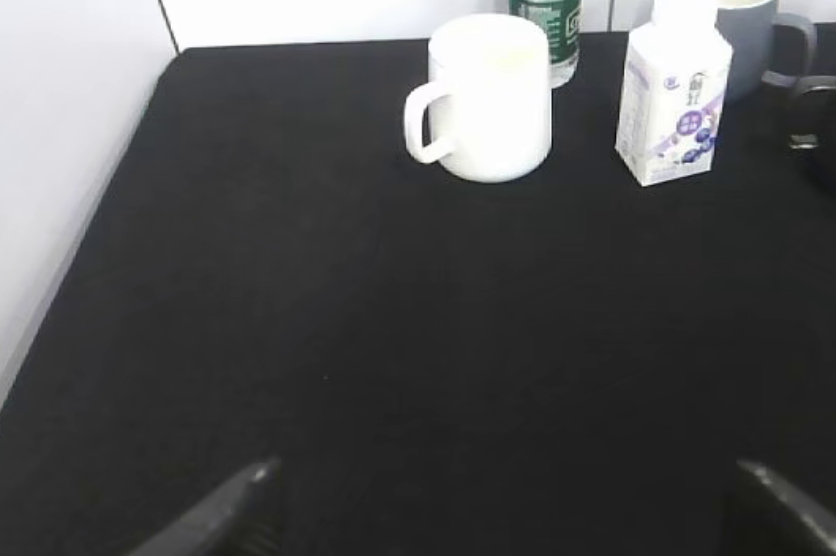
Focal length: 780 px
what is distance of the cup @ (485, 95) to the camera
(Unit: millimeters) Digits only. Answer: 503
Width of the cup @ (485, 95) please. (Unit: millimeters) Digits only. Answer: 98
